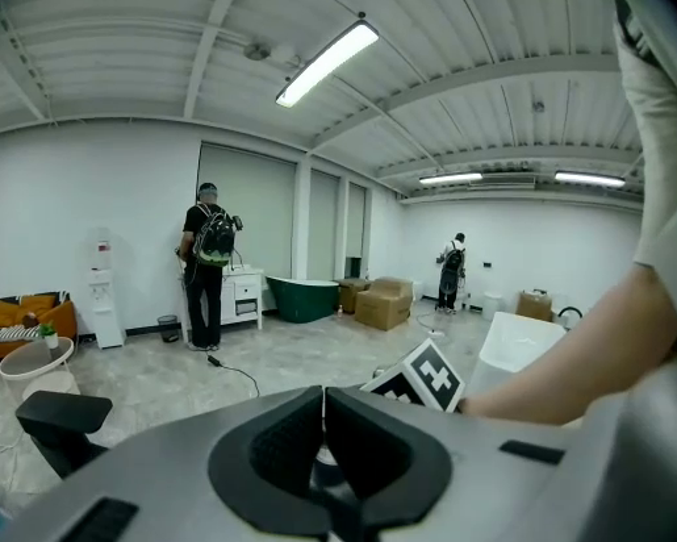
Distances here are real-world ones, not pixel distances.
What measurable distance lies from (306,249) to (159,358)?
2.82 meters

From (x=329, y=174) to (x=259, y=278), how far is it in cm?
267.5

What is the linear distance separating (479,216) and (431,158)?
2163mm

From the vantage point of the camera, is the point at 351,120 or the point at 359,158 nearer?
the point at 351,120

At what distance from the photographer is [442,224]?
4836mm

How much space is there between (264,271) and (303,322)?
3.667 ft

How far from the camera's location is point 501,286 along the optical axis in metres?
3.95

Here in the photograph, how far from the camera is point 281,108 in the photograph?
228.5 centimetres

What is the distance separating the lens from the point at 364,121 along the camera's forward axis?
93.60 inches

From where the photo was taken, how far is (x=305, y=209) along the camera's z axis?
3528 mm

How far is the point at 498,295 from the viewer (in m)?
3.82

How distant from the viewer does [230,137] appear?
98.91 inches

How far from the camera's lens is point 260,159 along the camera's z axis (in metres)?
2.99

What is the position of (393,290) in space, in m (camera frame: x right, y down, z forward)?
(0.898, 0.302, 3.165)

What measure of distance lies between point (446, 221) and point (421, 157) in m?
1.94

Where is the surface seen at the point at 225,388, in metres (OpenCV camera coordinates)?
(-0.917, 0.952, 1.300)

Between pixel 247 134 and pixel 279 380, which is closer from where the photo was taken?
pixel 279 380

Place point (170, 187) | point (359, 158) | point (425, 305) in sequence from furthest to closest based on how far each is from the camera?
point (425, 305)
point (359, 158)
point (170, 187)

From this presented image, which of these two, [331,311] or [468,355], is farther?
[331,311]

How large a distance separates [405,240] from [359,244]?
1.62m

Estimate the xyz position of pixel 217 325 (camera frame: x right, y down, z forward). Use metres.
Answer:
(-1.332, 0.588, 1.905)

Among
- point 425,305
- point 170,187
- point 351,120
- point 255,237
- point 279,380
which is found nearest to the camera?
point 279,380

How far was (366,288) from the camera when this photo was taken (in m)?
3.58
